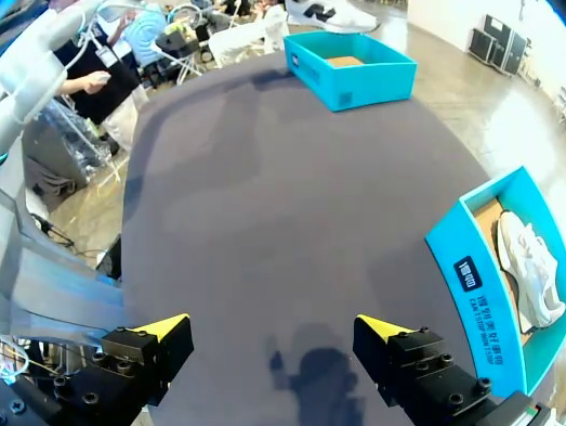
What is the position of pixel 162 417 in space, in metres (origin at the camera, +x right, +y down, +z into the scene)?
(-0.235, 0.395, 0.261)

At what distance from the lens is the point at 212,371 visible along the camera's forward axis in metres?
0.314

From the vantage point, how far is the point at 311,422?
0.252 metres

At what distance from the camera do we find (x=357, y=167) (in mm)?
484

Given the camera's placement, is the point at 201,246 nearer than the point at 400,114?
Yes

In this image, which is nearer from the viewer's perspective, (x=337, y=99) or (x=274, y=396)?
(x=274, y=396)

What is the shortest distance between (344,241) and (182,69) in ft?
10.355

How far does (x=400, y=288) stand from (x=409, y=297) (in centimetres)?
2.4

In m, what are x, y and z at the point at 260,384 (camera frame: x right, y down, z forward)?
(-0.035, 0.280, 0.297)

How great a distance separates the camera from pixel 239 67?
0.836 metres

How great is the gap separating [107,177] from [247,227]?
89.39 inches

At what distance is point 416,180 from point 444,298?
0.860 ft

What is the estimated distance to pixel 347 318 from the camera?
338mm

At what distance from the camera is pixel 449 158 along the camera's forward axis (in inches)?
18.69

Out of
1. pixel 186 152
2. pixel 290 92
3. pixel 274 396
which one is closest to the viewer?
pixel 274 396

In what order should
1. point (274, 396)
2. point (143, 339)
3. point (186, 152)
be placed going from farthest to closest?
1. point (186, 152)
2. point (274, 396)
3. point (143, 339)

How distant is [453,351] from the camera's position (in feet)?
0.883

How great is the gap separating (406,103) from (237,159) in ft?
1.823

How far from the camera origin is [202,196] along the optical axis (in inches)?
19.66

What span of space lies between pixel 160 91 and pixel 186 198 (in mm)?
3156

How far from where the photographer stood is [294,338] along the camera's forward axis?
332mm

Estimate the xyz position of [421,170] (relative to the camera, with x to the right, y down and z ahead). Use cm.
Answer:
(32.7, -10.7, 46.3)

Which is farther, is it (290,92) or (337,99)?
(290,92)
